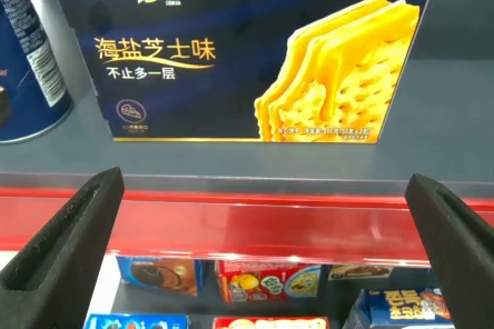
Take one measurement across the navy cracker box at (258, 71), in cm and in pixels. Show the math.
Physical size ≈ 15.6 cm
Edges: (89, 71), (401, 71)
Apparent size = 401 - 89 = 312 px
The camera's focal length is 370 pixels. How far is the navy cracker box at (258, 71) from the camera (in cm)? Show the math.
Depth = focal length * physical size / apparent size = 370 * 15.6 / 312 = 18.5 cm
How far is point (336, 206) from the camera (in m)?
0.19
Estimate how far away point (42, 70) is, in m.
0.21
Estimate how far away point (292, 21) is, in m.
0.16
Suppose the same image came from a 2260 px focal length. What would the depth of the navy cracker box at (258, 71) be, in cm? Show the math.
Depth = focal length * physical size / apparent size = 2260 * 15.6 / 312 = 113.0 cm
